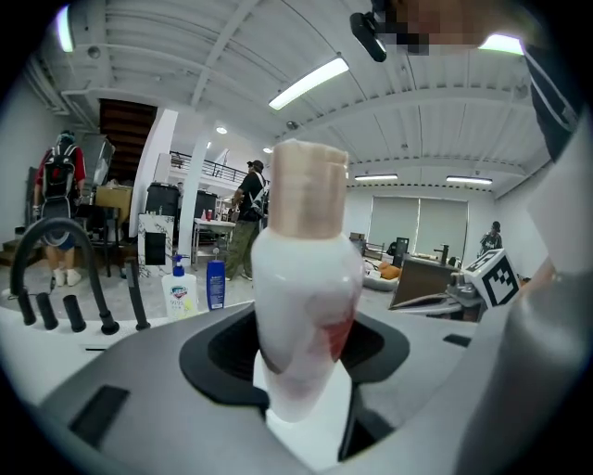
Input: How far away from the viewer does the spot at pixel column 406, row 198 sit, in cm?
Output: The depth is 415.6 centimetres.
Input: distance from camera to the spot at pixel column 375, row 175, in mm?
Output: Depth: 3300 millimetres.
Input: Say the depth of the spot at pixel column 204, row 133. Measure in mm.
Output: 1801 millimetres, roughly.
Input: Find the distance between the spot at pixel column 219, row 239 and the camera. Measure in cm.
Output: Depth: 264.4 centimetres.
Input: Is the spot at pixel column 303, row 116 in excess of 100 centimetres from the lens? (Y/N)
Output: Y
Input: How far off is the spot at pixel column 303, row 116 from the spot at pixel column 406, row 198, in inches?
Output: That's roughly 174.6 inches.
